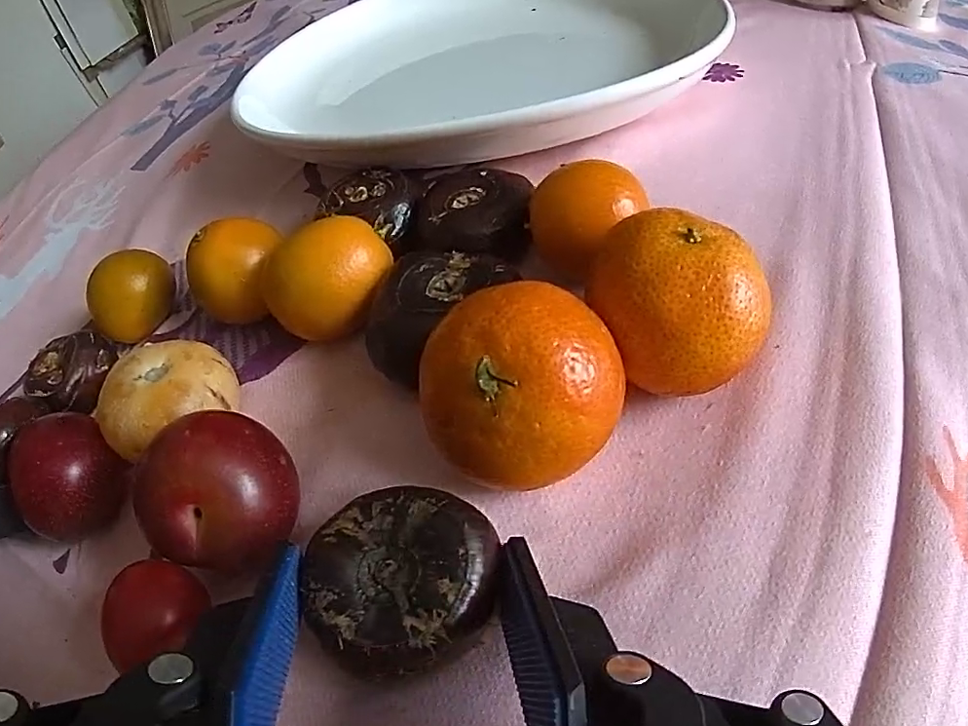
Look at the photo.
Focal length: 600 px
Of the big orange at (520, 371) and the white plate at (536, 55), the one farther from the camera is the white plate.
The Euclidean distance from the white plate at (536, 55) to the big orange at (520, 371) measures 10 inches.
